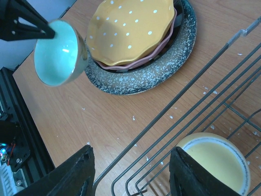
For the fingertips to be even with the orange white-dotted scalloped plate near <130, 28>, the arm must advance 279 millimeters.
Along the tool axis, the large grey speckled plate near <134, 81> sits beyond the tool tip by 239 millimeters.
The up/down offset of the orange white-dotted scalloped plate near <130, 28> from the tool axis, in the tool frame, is 46 millimeters up.
